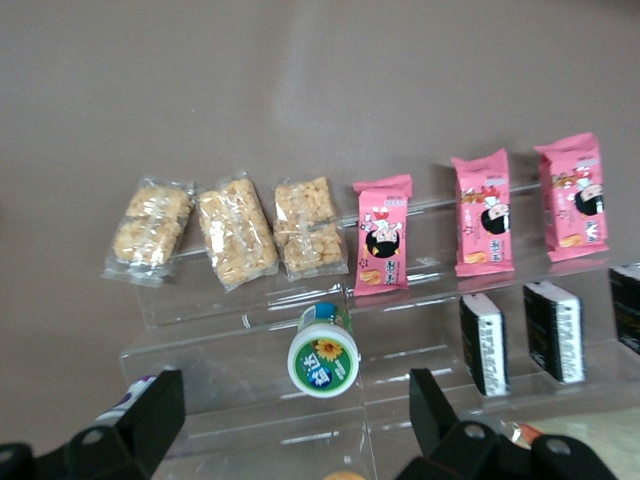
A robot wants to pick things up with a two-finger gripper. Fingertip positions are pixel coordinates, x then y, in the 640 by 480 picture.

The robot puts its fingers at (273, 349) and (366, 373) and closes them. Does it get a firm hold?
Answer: Yes

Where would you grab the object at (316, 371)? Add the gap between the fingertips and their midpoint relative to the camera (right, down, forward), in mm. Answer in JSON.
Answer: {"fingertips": [[279, 346], [369, 350]], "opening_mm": 76, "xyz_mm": [0, 91, 324]}

